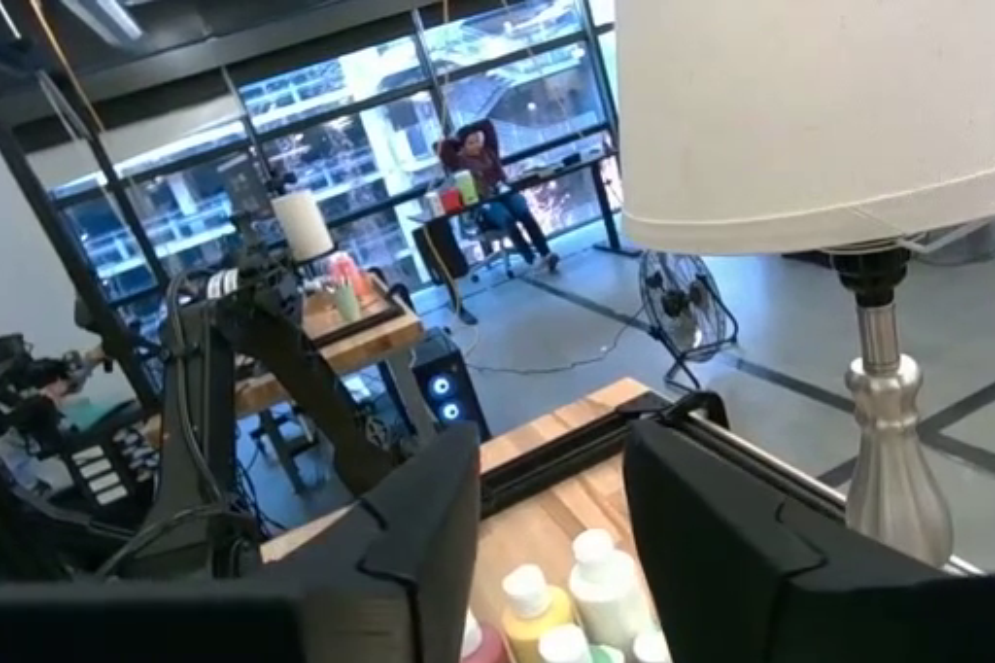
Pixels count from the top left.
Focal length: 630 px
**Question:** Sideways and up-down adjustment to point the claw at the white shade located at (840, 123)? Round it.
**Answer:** Slide 11 centimeters to the right and 5 centimeters up.

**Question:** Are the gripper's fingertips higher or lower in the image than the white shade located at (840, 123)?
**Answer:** In the image, the gripper's fingertips appear lower than the white shade located at (840, 123).

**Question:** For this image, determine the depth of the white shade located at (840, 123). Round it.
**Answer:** About 23 centimeters from the camera.

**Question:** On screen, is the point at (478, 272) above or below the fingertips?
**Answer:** The point at (478, 272) appears above the fingertips in the image.

